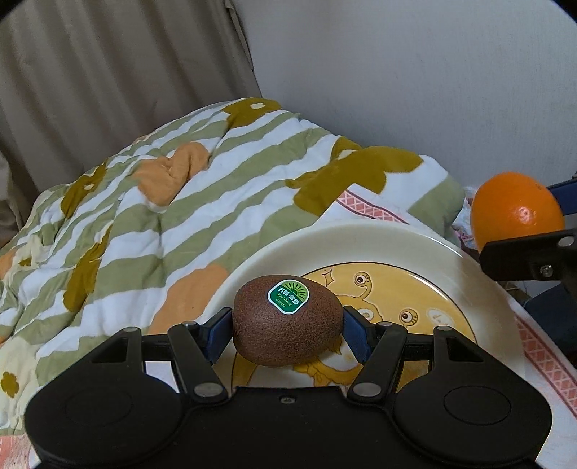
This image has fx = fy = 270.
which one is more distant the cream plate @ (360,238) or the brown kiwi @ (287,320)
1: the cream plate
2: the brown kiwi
1
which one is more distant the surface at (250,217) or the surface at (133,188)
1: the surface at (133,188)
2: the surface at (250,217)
1
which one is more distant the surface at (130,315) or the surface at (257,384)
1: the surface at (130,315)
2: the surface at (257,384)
1
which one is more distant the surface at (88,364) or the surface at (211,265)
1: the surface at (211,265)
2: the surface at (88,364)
1
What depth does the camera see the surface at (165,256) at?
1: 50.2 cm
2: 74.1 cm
1
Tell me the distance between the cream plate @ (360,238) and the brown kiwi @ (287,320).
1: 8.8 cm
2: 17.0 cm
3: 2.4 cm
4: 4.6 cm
1
